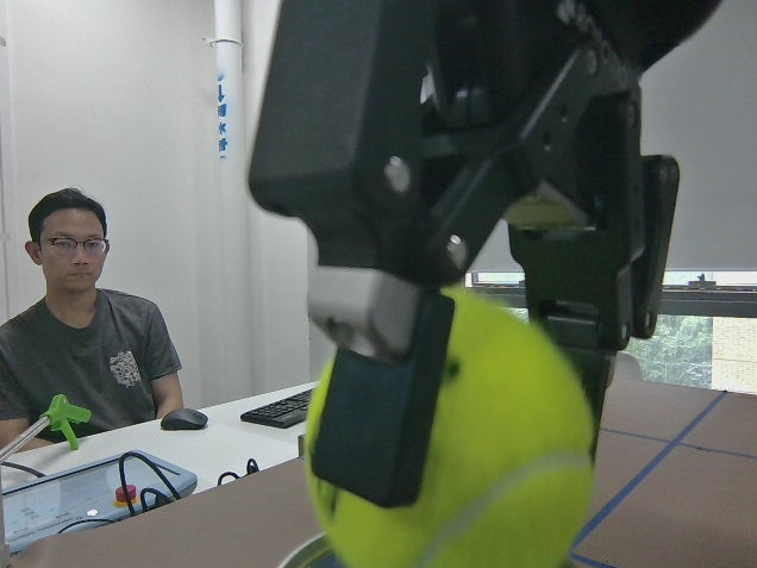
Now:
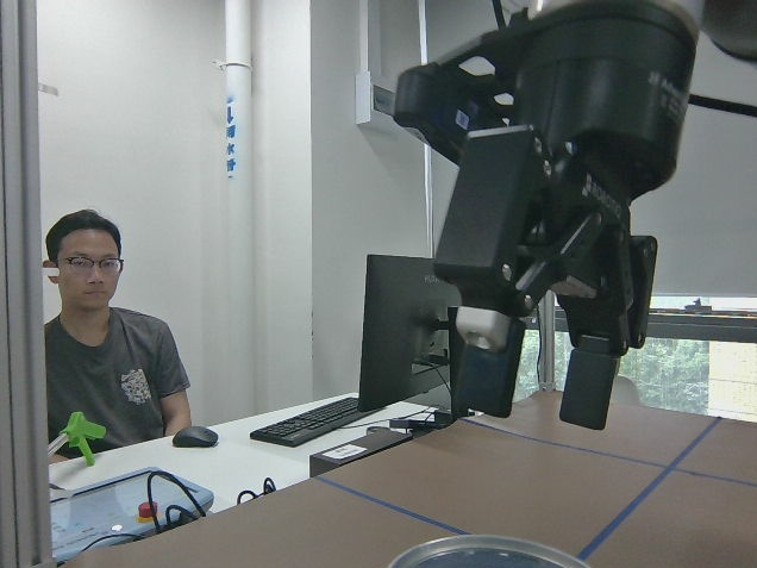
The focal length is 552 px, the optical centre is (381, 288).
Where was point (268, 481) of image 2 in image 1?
[251, 462]
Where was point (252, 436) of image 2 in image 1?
[243, 418]
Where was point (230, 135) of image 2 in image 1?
[221, 114]
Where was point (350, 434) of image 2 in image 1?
hidden
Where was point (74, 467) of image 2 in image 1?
[57, 451]
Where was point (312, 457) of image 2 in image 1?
[300, 438]
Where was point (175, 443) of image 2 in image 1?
[163, 426]
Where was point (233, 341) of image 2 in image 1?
[229, 324]
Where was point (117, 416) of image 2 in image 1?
[106, 399]
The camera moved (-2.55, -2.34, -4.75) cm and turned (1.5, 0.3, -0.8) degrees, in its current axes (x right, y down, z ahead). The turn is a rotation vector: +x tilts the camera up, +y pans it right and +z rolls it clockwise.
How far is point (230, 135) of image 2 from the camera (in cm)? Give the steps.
Match in image 1: (221, 114)
Lens distortion: small
With the camera's turn undone = (221, 114) rotated by (-1.5, -0.3, 0.8) degrees = (221, 127)
Disparity in x = 221 - 230 = -9 px, too small to triangulate
Estimated depth ~ 254.9 cm
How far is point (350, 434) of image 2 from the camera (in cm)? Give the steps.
Match in image 1: hidden, so can't triangulate
Estimated depth ~ 138.5 cm
